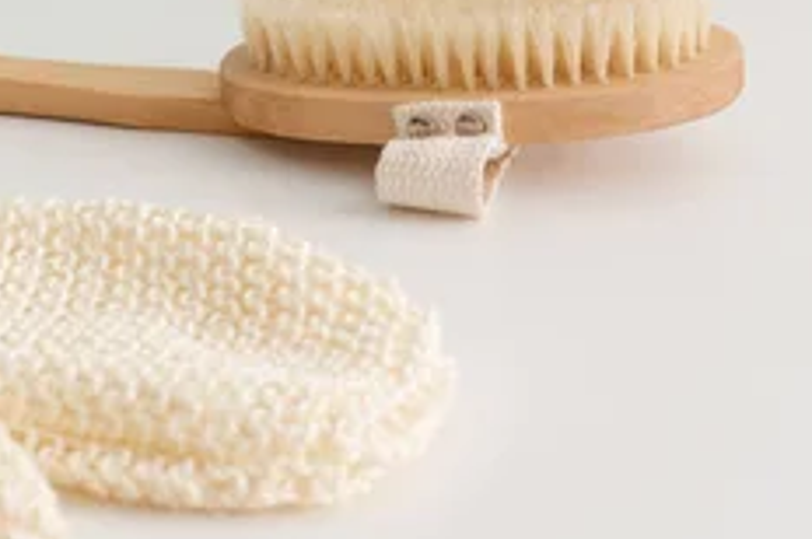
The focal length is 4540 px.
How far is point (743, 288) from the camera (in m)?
0.945
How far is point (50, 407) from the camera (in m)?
0.882
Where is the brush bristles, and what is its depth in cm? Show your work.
Pixel: (477, 22)
Edges: (243, 26), (708, 15)
Size in pixels = √((708 - 243)² + (26 - 15)²) = 465 px
True size ≈ 10.2 cm
Distance from the camera = focal length · true size / size in pixels = 4540 · 10.2 / 465 = 99.6 cm
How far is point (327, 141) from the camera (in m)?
1.002
